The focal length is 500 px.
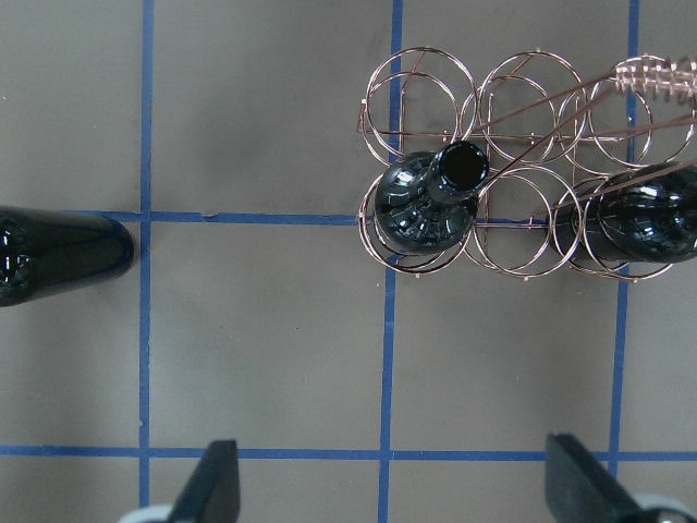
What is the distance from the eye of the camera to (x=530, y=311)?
51.3 cm

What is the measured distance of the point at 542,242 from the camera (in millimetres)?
510

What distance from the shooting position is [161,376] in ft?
1.66

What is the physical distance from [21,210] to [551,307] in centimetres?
47.2

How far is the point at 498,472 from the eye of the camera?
0.52 meters

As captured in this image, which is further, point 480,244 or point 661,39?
point 661,39

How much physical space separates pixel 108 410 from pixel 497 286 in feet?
1.35

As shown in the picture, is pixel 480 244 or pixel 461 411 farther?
pixel 461 411

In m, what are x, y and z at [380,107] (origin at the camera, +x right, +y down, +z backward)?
(0.026, -0.150, -0.498)

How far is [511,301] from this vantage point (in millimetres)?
512

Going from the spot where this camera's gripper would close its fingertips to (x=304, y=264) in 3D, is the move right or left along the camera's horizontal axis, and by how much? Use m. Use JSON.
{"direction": "left", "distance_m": 0.061}

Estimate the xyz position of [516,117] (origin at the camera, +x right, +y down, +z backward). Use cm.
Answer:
(16.3, -14.2, -50.5)

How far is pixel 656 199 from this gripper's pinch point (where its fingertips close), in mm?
283

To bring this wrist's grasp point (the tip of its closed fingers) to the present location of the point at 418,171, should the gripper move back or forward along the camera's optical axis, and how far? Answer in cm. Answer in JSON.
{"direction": "forward", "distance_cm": 16.0}

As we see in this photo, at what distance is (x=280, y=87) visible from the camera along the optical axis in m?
0.49

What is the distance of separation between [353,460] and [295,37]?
0.43m

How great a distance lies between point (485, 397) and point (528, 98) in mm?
305

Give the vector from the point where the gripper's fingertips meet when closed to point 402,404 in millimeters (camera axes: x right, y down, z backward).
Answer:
(38, 90, -356)

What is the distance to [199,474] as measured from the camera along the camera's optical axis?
0.12 metres

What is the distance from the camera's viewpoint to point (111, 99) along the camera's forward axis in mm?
490

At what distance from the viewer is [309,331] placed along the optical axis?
1.668 feet

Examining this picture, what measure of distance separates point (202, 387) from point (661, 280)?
18.96 inches

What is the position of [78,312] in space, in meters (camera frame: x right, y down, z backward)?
(-0.275, 0.054, -0.501)

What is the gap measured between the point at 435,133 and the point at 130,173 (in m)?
0.30
